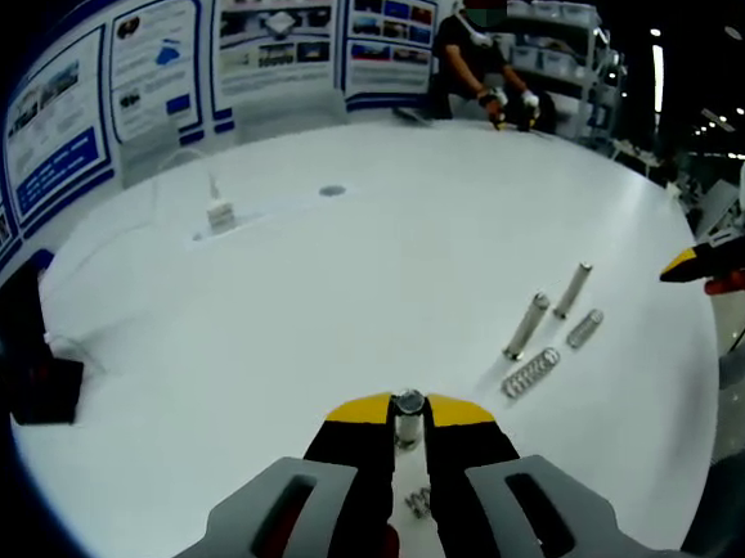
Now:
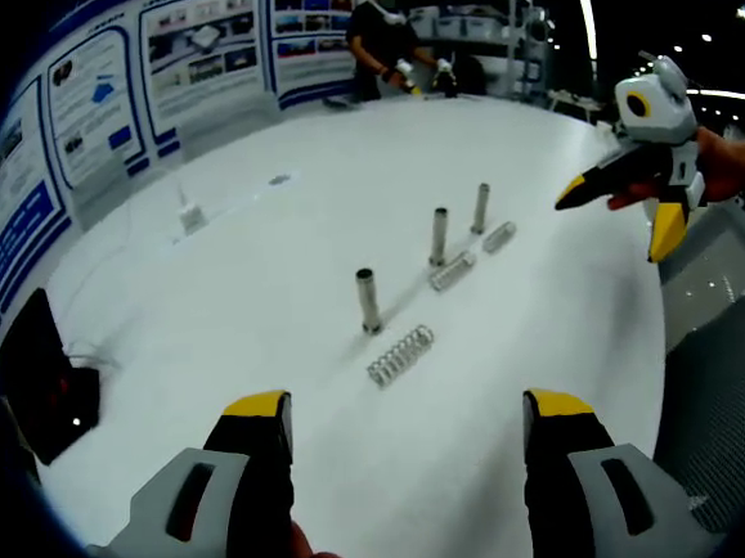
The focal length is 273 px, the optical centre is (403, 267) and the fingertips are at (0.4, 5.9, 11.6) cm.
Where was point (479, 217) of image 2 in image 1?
[567, 301]
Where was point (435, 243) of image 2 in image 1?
[518, 335]
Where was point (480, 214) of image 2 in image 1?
[570, 297]
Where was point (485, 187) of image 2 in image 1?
[585, 269]
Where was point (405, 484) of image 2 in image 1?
out of view
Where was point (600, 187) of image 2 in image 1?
[706, 266]
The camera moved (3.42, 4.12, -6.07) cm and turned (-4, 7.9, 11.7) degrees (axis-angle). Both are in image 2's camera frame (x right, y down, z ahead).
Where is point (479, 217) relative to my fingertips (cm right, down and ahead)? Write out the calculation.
Same point in image 1: (567, 301)
Lens distortion: too large to triangulate
Depth ≈ 28.8 cm
Right of the camera ≈ 8.3 cm
Down from the camera ≈ -5.4 cm
Offset = (right, down, depth) − fingertips = (8.3, -5.4, 28.8) − (0.4, 5.9, 11.6) = (7.9, -11.3, 17.2) cm
Between the fingers? no
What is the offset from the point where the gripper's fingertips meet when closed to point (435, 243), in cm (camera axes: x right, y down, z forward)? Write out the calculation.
Same point in image 1: (518, 335)
Lens distortion: too large to triangulate
Depth ≈ 24.5 cm
Right of the camera = (x − centre x) × depth / focal length = (435 − 403) × 24.5 / 273 = 2.9 cm
Down from the camera = (y − centre y) × depth / focal length = (243 − 267) × 24.5 / 273 = -2.2 cm
Offset = (right, down, depth) − fingertips = (2.9, -2.2, 24.5) − (0.4, 5.9, 11.6) = (2.5, -8.1, 12.9) cm
Between the fingers? no
